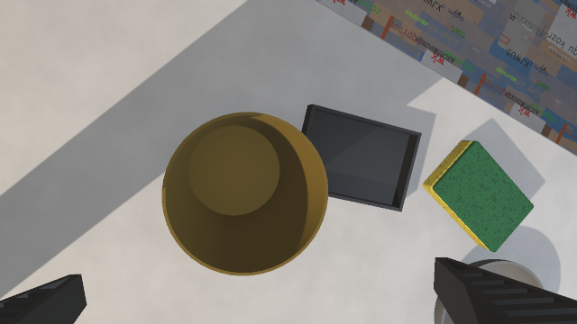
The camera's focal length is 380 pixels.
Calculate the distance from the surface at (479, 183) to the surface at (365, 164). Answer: About 12.5 cm
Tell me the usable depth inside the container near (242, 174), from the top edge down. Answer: About 13.2 cm
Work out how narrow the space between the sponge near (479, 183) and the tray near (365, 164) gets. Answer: About 2.8 cm
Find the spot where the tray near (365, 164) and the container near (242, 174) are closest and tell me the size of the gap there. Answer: About 0.9 cm
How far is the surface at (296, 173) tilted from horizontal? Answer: About 87°
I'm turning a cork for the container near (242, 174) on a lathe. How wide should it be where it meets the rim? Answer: About 10.2 cm
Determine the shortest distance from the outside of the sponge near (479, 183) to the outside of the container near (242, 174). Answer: About 15.9 cm
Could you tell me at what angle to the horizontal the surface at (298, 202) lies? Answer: About 88°
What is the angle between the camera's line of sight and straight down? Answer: About 13°
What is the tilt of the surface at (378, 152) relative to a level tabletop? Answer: About 0°
